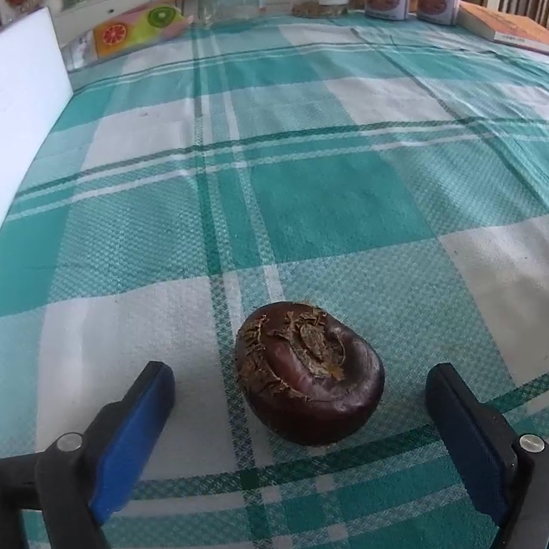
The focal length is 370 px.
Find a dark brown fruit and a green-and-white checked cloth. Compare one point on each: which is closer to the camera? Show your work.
Dark brown fruit: pixel (309, 375), depth ≈ 9.3 cm
Green-and-white checked cloth: pixel (424, 181), depth ≈ 18.0 cm
Comparison: 9.3 < 18.0
Closer: dark brown fruit
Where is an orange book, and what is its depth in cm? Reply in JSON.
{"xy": [500, 27], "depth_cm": 38.8}
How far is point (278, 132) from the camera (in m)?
0.210
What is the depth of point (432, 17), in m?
0.417
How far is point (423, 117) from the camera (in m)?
0.225
